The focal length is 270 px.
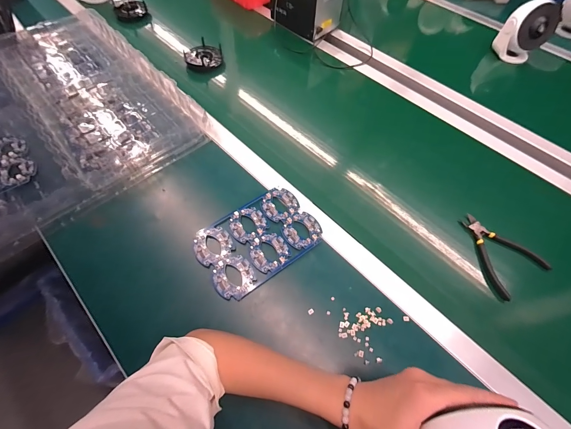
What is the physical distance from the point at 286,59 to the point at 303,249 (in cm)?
69.3

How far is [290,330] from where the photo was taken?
41.5 cm

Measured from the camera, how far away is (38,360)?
1.076 metres

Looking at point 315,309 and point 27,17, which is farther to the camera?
point 27,17

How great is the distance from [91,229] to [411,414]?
54.6cm

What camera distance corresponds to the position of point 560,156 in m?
0.629

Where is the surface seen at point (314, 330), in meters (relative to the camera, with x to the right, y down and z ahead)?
(0.044, 0.175, 0.412)

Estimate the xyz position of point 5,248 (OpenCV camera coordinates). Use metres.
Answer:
(-0.448, 0.054, 0.437)

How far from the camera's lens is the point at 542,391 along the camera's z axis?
0.870 meters

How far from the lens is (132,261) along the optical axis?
497 mm

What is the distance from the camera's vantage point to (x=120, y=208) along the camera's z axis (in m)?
0.516

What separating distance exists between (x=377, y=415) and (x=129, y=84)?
783mm

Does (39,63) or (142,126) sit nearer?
(142,126)

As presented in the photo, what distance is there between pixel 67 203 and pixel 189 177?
0.207 m

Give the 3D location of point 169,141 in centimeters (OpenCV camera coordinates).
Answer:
(-23.0, -14.4, 54.2)

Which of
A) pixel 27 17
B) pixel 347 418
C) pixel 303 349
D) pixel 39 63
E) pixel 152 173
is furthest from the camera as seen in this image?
pixel 27 17

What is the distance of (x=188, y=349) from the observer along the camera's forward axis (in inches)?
11.64

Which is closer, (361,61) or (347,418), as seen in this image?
(347,418)

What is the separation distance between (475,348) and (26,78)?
41.12 inches

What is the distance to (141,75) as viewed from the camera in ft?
2.183

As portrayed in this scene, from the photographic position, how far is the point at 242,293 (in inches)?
16.84

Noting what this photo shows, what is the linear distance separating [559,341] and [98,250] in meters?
1.238

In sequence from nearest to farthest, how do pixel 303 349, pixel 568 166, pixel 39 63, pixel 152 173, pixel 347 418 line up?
pixel 347 418, pixel 303 349, pixel 152 173, pixel 568 166, pixel 39 63
